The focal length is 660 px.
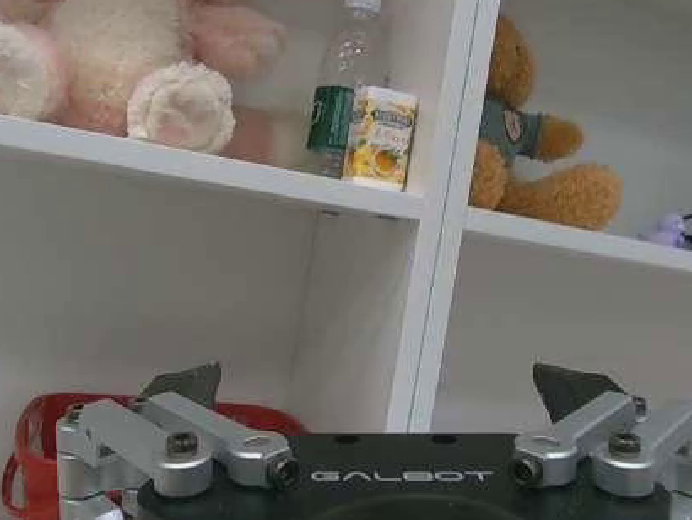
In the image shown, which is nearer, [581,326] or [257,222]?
[257,222]

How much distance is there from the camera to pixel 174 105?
1.433 ft

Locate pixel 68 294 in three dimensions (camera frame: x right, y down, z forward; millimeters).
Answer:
(-265, 33, 632)

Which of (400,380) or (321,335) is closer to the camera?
(400,380)

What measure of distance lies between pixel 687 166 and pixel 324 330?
58.8cm

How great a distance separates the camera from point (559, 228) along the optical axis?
1.763 ft

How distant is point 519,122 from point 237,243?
0.324 m

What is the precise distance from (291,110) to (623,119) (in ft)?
1.534

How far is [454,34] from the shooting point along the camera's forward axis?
49.1 cm

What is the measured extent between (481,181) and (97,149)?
0.987 feet

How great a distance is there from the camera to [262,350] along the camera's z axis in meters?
0.708

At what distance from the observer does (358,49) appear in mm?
570

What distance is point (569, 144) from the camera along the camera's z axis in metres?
0.715

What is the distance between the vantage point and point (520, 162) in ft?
2.613

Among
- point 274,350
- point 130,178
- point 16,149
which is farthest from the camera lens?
point 274,350

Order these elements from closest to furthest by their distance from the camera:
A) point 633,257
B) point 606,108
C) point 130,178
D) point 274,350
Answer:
point 633,257 < point 130,178 < point 274,350 < point 606,108

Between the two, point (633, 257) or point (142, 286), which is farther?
point (142, 286)

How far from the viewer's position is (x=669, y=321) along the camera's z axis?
909 millimetres

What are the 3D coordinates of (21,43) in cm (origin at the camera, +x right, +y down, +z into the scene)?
(-20.9, -14.0, 41.5)

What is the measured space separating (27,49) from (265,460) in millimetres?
394

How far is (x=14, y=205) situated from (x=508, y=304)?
556 millimetres

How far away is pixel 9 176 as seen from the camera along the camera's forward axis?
602 millimetres

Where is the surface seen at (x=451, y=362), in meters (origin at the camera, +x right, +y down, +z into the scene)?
(0.125, 0.121, 0.795)
